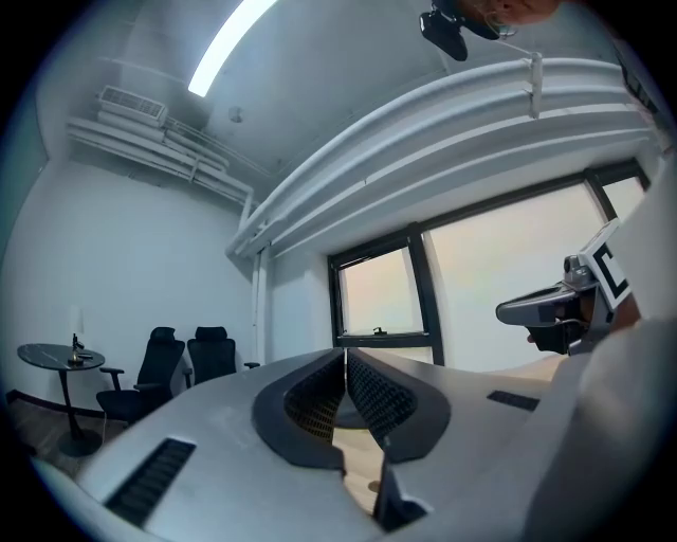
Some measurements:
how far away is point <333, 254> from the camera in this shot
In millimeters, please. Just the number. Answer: 1669
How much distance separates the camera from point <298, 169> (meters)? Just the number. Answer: 0.904
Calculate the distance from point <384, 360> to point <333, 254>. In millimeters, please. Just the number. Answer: 1606
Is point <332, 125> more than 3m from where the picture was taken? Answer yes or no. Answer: No
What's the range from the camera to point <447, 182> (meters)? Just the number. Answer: 0.812
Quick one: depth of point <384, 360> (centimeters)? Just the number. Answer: 8.2
